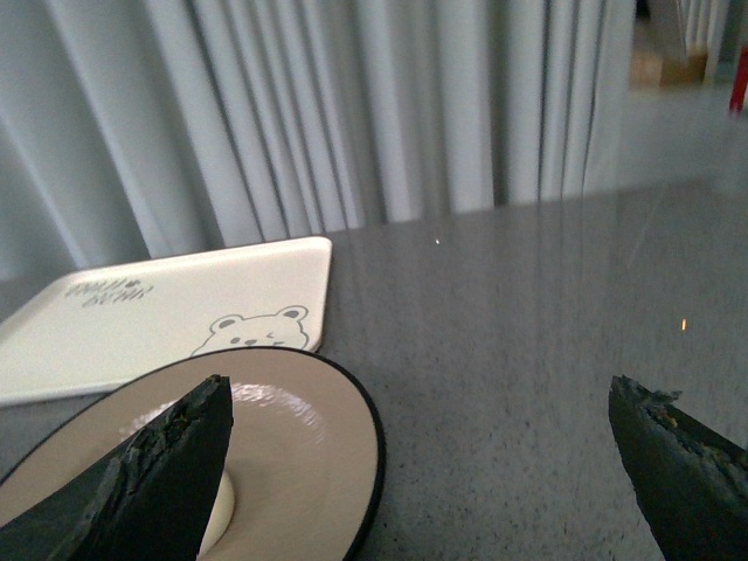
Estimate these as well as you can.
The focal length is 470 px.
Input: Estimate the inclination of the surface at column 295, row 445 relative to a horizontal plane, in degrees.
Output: 28°.
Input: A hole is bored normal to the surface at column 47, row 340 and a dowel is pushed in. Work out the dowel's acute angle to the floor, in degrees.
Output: 90°.
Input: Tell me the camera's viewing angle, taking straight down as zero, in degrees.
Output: 63°.
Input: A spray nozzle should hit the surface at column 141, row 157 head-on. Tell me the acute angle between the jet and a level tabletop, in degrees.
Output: 2°.
